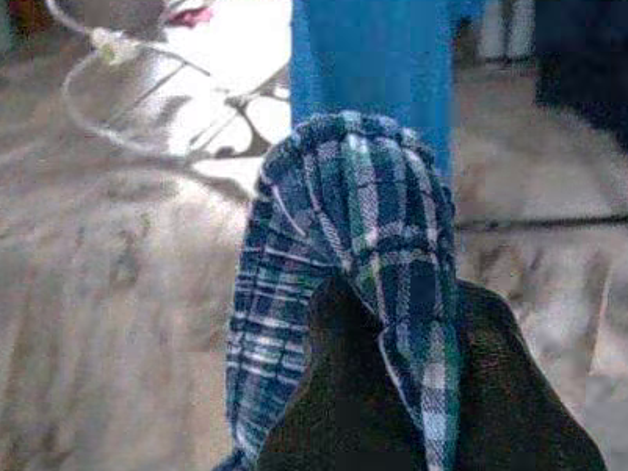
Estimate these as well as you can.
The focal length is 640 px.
| 3D distance between the surface at (137, 288) and the surface at (19, 330) | 20.9cm. |
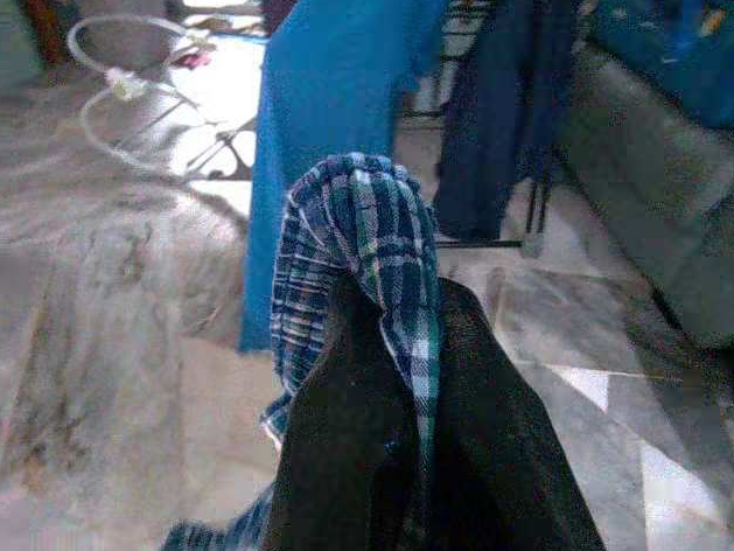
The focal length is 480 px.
| 3D distance between the surface at (645, 500) and the surface at (521, 329) | 39.3cm. |
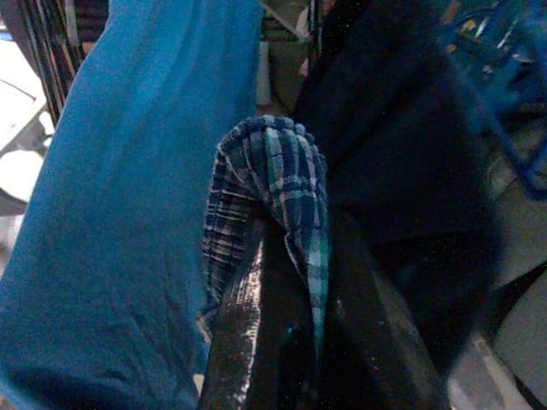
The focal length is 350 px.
| 3D distance between the surface at (494, 384) and the surface at (301, 159) | 106.4cm. |
